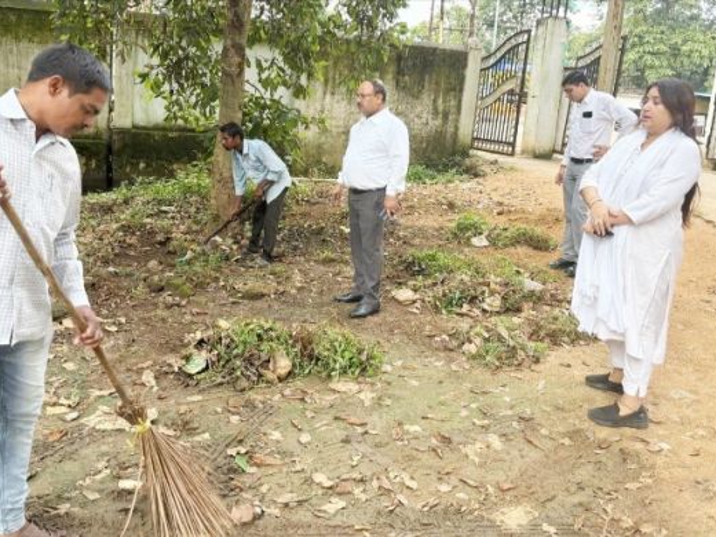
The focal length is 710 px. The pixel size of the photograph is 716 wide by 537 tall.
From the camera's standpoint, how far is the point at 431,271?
663 cm

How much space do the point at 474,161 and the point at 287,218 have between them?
516 cm

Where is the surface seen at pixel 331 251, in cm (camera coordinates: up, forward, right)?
(18, 754, -29)

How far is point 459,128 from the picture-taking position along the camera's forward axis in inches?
507

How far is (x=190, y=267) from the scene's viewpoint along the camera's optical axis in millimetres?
6478

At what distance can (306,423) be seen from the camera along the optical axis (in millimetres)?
3972

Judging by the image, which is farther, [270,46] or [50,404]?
[270,46]

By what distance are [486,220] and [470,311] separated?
11.4 feet

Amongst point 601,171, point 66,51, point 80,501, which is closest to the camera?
point 66,51

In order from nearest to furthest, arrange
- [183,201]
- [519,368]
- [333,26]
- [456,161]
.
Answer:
[519,368]
[333,26]
[183,201]
[456,161]

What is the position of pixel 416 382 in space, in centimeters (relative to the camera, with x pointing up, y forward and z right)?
(-73, 456, 38)

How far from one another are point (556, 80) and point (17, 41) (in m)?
9.35

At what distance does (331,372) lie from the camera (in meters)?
4.49

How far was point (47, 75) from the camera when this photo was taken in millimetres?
2206

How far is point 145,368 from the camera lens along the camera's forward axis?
4.54 meters

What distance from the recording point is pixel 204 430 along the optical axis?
385cm

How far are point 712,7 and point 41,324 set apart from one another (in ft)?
134

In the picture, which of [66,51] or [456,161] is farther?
[456,161]

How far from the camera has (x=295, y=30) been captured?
22.9 feet

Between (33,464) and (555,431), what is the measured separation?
9.09 ft

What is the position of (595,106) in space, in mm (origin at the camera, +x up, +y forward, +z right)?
(1548, 6814, 2271)

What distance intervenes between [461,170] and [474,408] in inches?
347

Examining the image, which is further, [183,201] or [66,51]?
[183,201]
